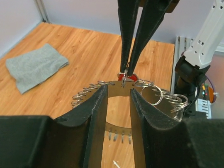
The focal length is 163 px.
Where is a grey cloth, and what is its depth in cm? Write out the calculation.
Position in the image: (37, 66)
Opposite edges: (13, 77), (58, 51)
Apparent size = sqrt((58 - 13)^2 + (77 - 51)^2) = 52 px
Actual size: about 19.3 cm
Depth = focal length * actual size / apparent size = 163 * 19.3 / 52 = 60.5 cm
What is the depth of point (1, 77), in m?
0.62
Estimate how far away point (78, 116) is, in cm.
7.7
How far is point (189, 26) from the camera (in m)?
0.74
